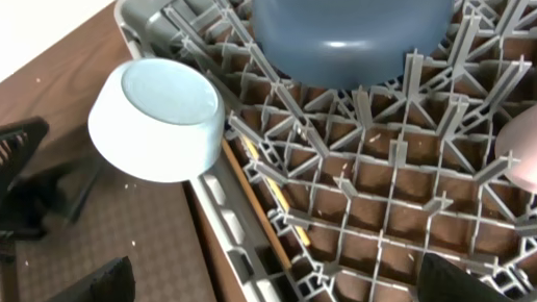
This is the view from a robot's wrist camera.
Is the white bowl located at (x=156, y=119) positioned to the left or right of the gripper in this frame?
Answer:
The white bowl located at (x=156, y=119)? left.
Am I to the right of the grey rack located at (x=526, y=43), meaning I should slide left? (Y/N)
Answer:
N
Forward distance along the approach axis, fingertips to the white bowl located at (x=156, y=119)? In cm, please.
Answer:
Around 17.4 centimeters forward.
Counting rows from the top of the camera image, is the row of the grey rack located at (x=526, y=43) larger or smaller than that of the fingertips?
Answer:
The row number is smaller for the grey rack located at (x=526, y=43).
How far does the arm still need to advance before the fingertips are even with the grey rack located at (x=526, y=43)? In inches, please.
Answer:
10.5 inches forward.
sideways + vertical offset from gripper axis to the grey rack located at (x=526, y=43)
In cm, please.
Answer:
You'd move 23.7 centimeters right and 3.9 centimeters up.
